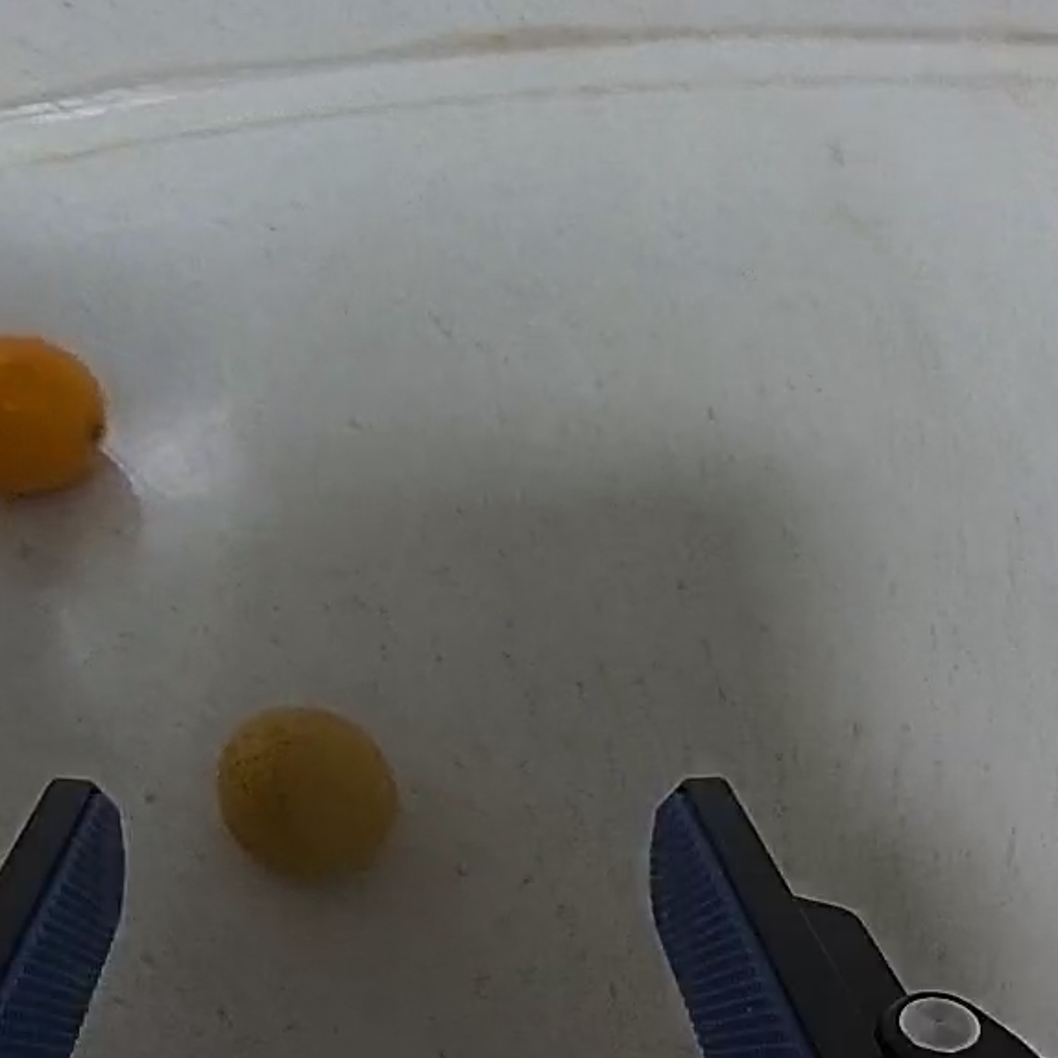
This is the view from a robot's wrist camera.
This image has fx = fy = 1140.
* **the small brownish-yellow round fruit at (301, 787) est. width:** 25 millimeters.
